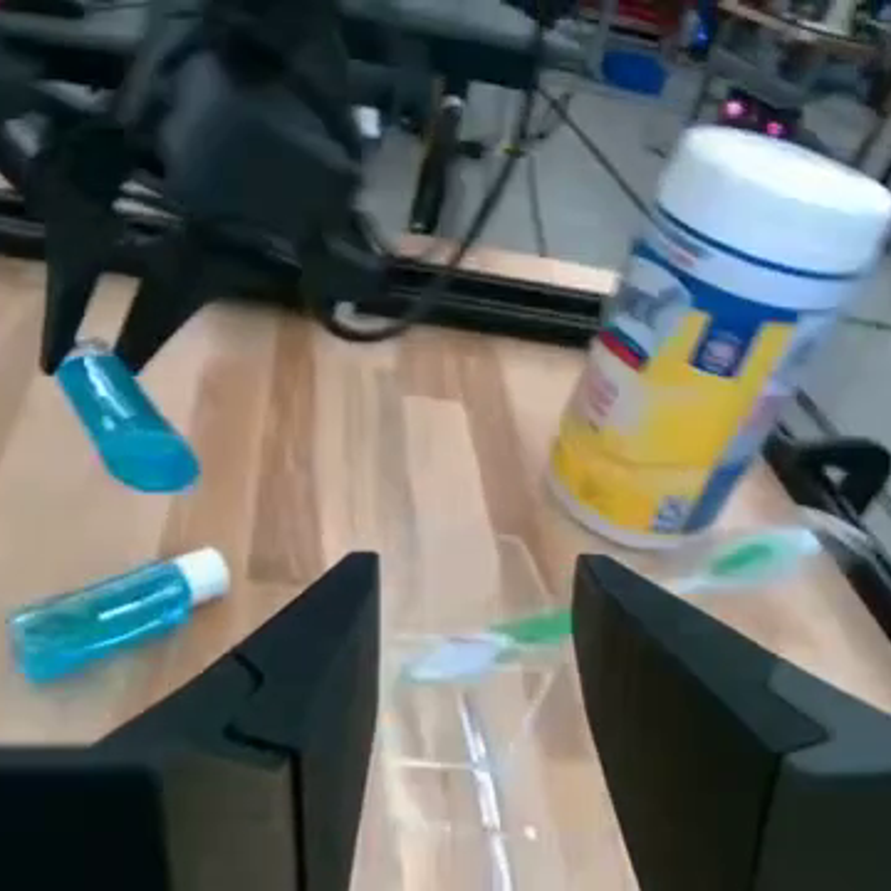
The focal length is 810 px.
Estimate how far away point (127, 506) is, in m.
0.404
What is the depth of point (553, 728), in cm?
35.3
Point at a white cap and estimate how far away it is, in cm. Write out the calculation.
Pixel: (756, 189)
Opposite edges: (673, 156), (879, 246)
Span in pixels = sqrt((879 - 673)^2 + (246 - 156)^2) = 225 px
Real span: about 10.2 cm
Depth = focal length * real span / span in pixels = 810 * 10.2 / 225 = 36.7 cm
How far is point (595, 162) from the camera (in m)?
4.493
